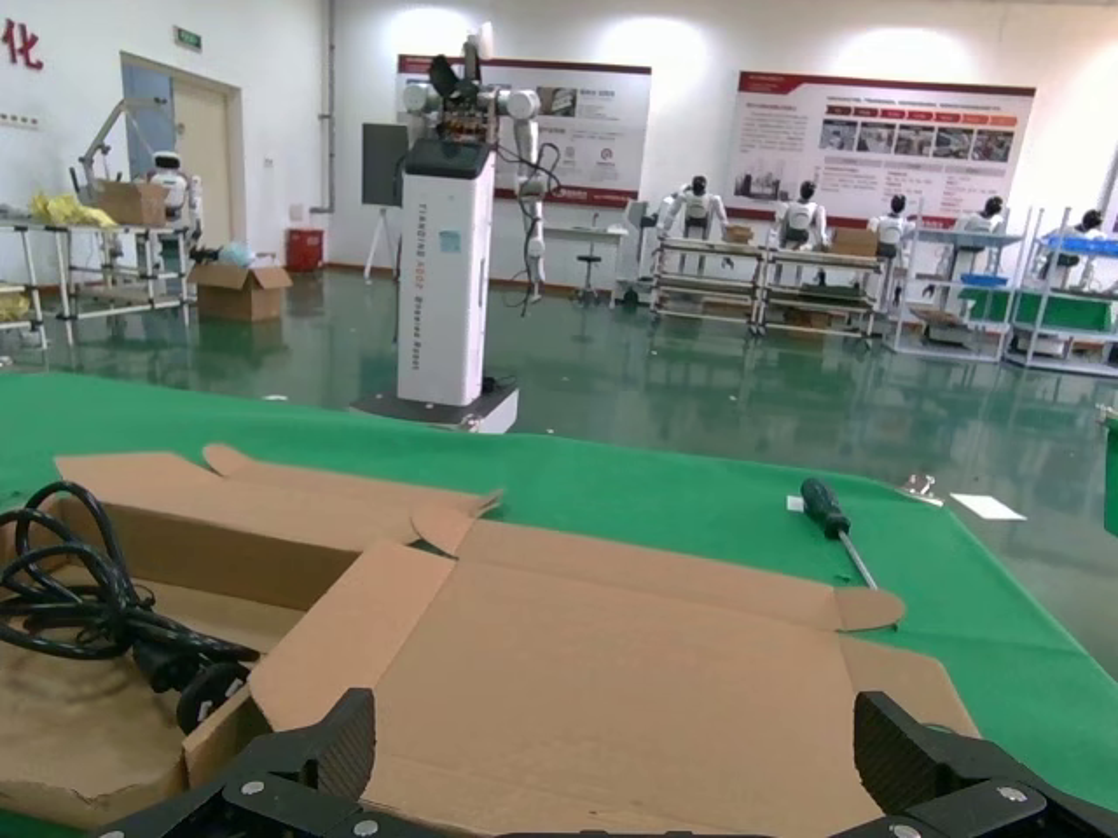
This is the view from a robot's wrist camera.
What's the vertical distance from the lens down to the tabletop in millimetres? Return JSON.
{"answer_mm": 270}

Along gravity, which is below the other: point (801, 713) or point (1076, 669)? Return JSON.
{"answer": "point (1076, 669)"}

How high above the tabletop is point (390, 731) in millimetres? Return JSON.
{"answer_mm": 47}

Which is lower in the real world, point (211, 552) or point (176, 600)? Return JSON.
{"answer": "point (176, 600)"}

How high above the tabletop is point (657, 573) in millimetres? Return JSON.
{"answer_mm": 56}

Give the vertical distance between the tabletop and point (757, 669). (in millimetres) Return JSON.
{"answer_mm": 49}

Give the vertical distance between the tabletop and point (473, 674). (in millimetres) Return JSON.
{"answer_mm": 49}

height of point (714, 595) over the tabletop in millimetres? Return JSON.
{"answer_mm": 55}

